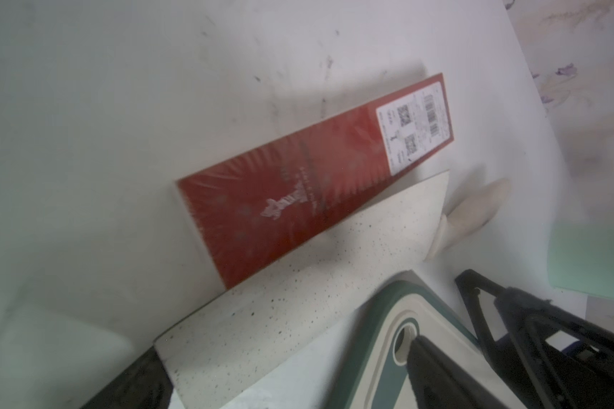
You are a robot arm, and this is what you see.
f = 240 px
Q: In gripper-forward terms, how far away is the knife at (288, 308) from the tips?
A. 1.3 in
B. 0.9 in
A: B
